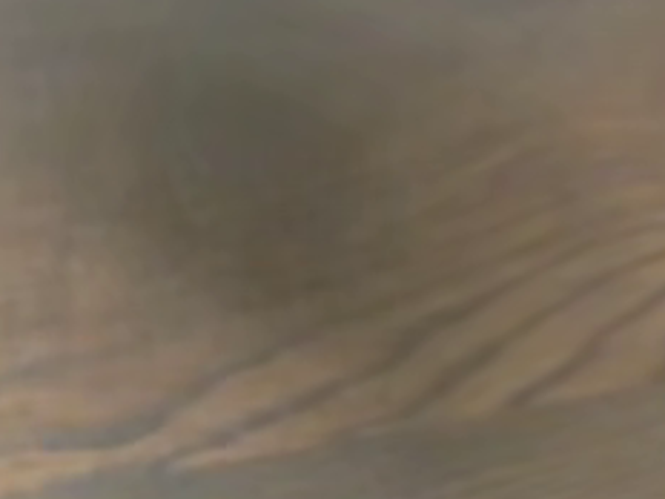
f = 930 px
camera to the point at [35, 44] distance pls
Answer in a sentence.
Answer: Along the camera's viewing axis, the point at [35, 44] is 412 millimeters out.
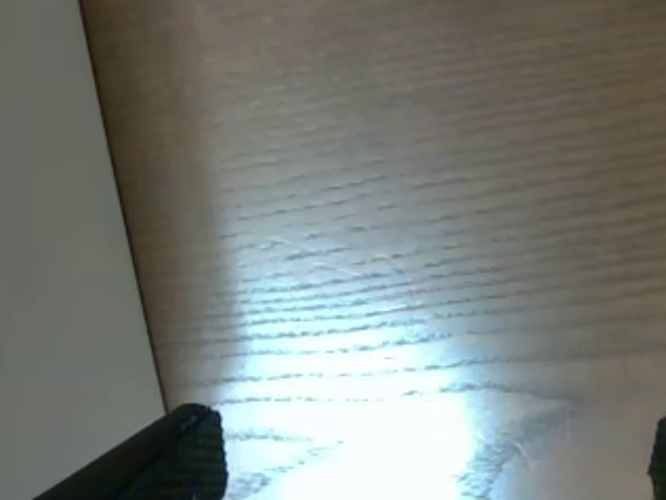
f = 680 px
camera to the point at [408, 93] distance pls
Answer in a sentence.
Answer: Along the camera's viewing axis, the point at [408, 93] is 215 millimeters out.
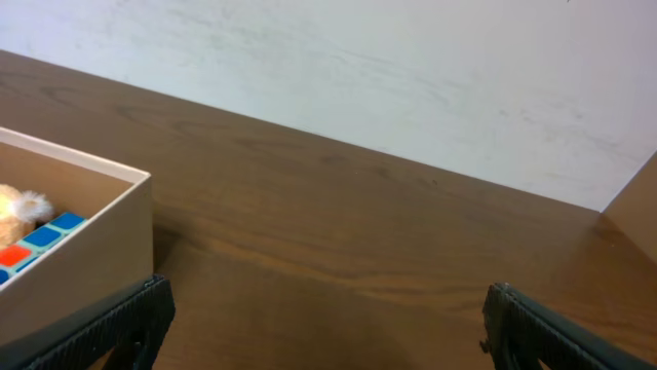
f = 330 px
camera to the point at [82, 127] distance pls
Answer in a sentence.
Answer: Along the camera's viewing axis, the point at [82, 127] is 441 millimeters out.
